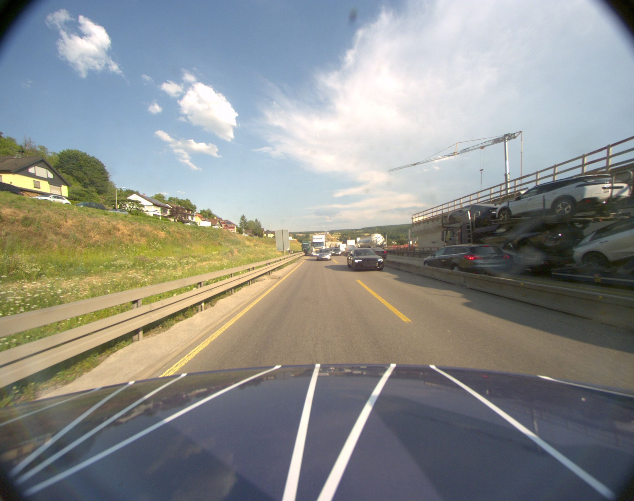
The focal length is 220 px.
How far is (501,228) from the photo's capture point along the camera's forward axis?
10624 mm

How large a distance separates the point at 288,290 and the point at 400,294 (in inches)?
169

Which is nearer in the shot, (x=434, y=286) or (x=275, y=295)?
(x=275, y=295)

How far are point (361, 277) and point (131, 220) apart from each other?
35.8m

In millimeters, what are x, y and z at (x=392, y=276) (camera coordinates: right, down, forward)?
(4023, 1254, 12042)

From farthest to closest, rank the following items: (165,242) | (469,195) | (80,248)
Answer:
1. (165,242)
2. (469,195)
3. (80,248)

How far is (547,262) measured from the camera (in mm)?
8626

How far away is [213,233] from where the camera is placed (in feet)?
166

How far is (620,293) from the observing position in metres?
6.64

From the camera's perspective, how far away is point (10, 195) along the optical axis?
20.3 m

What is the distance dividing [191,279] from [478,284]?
11210 millimetres

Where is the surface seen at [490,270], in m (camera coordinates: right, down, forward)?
(6.18, 0.63, 7.98)

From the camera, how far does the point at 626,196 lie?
23.3 ft

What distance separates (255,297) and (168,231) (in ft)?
114

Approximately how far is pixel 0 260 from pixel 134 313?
14753mm

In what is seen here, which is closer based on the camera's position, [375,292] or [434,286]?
[375,292]

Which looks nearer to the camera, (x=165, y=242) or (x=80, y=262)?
(x=80, y=262)

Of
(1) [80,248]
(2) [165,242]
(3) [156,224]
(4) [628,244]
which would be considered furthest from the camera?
(3) [156,224]

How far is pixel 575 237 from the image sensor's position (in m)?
8.58

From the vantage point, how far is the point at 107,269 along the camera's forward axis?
14.6 meters

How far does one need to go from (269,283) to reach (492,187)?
21129 mm

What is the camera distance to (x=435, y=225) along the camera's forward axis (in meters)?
29.9

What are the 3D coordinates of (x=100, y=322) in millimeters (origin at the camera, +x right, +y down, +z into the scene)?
(-2980, 944, 3047)
